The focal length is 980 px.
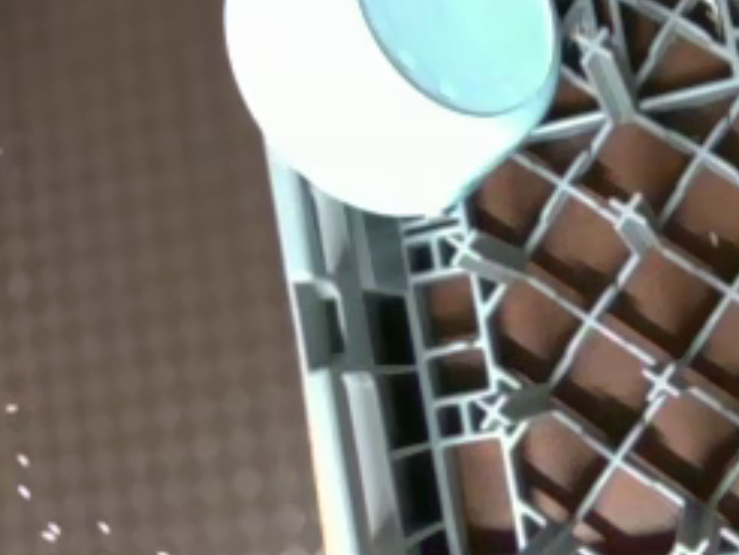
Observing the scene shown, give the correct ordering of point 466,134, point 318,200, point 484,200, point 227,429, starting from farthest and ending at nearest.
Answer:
point 227,429 → point 484,200 → point 318,200 → point 466,134

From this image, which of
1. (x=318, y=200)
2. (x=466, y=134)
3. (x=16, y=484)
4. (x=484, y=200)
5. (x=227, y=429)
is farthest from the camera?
(x=16, y=484)

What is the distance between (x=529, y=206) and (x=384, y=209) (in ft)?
0.257

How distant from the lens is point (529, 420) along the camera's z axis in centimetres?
38.0

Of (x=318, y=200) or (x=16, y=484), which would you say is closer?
(x=318, y=200)

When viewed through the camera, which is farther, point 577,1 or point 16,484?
point 16,484

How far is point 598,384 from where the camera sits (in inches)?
14.76

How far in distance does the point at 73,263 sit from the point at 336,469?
8.37 inches

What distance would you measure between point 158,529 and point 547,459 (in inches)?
7.14

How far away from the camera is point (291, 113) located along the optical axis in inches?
12.41

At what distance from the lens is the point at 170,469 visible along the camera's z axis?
17.52 inches

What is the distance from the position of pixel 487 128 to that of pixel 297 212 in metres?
0.068

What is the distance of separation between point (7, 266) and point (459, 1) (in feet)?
0.897

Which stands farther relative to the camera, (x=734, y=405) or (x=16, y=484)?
(x=16, y=484)

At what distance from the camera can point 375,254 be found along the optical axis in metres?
0.379

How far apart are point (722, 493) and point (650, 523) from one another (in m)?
0.030

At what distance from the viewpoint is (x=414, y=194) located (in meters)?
0.334

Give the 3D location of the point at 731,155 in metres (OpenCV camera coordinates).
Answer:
(0.138, -0.046, 0.362)

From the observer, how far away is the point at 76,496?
461 mm

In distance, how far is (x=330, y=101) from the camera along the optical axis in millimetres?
309

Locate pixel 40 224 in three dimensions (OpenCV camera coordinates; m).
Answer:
(-0.154, -0.024, 0.481)

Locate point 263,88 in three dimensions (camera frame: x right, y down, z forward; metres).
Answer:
(-0.032, -0.060, 0.318)

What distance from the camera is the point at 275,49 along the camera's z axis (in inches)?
12.29
